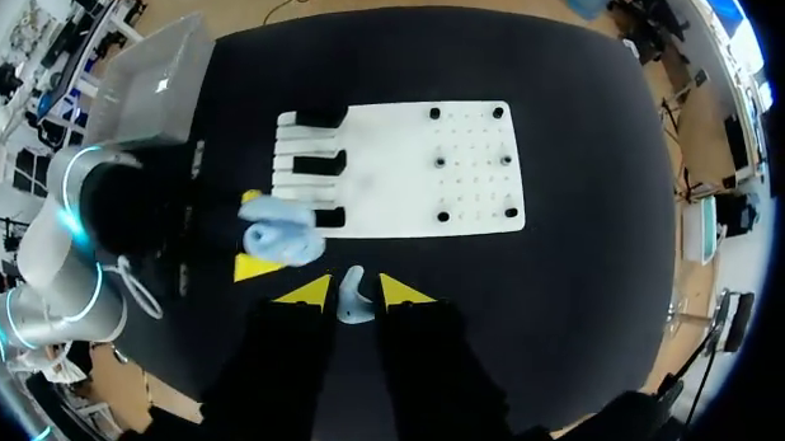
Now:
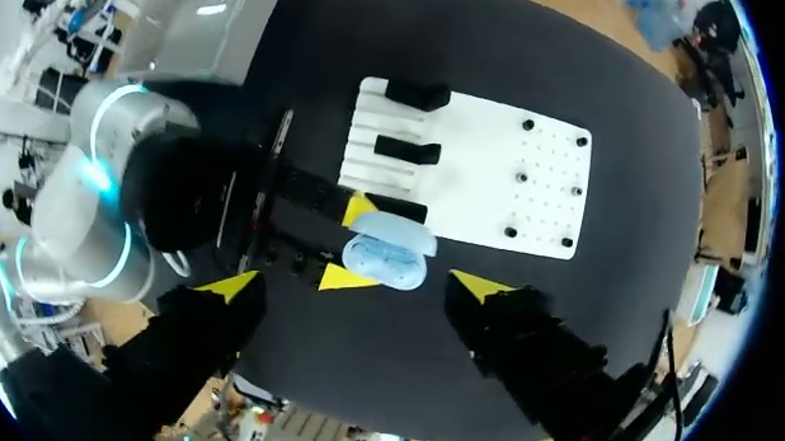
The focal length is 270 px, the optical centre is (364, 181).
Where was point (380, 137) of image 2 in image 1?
[296, 158]
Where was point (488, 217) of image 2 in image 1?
[415, 208]
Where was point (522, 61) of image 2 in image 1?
[421, 60]
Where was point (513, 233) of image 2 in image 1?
[446, 216]
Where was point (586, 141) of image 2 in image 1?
[503, 111]
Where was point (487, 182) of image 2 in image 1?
[405, 176]
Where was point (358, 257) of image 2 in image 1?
[253, 241]
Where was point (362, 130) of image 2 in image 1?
[284, 157]
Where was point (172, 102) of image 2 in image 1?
[123, 154]
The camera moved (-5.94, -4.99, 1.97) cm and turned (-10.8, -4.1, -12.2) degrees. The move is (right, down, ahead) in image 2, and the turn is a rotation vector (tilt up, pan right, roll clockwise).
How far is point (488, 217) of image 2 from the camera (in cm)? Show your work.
Match in image 1: (415, 208)
Lens distortion: too large to triangulate
Estimated depth ≈ 26.6 cm
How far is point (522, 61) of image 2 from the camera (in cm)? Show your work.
Match in image 1: (421, 60)
Lens distortion: too large to triangulate
Estimated depth ≈ 26.9 cm
